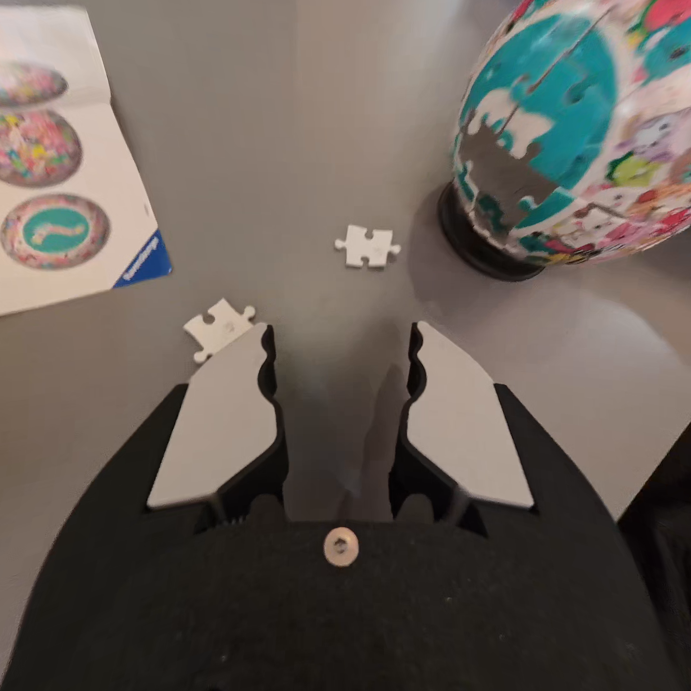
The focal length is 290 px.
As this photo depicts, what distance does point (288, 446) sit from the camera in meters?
0.14

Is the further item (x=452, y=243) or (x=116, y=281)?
(x=452, y=243)

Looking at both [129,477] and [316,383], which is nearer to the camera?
[129,477]

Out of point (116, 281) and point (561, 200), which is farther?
point (116, 281)

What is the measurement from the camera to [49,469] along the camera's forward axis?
119 mm

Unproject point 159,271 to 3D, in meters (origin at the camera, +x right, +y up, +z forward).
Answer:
(-0.098, 0.039, 0.152)

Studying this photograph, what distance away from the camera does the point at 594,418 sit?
7.08 inches

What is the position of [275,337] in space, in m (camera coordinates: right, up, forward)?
(-0.037, 0.004, 0.155)

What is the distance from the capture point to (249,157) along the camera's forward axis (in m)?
0.19

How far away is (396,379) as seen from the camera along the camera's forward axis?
162mm

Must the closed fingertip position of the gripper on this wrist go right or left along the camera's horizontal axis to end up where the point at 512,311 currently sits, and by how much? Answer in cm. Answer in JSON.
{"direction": "right", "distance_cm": 11.2}

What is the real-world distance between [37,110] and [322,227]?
159mm

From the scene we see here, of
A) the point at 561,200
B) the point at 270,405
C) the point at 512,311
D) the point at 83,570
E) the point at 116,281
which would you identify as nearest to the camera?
the point at 83,570

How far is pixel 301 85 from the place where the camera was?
0.704 ft

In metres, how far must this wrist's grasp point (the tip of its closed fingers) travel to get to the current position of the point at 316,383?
0.03

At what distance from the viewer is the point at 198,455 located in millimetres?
68

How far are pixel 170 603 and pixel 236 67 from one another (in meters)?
0.29

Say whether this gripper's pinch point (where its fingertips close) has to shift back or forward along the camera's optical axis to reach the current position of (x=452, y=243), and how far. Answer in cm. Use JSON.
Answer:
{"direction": "forward", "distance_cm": 5.2}

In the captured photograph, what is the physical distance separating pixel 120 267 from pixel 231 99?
0.14 metres

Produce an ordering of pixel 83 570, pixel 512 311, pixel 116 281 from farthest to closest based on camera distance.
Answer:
pixel 512 311 > pixel 116 281 > pixel 83 570

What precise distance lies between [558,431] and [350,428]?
0.415ft

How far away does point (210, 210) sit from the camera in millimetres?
169

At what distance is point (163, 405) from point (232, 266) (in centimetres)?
10.1

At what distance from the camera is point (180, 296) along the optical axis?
15.1 cm

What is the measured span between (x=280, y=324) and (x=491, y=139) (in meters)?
0.13

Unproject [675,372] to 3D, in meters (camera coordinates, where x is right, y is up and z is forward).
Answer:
(0.232, -0.019, 0.204)

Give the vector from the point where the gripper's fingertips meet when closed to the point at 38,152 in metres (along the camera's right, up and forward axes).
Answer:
(-0.162, 0.093, 0.011)
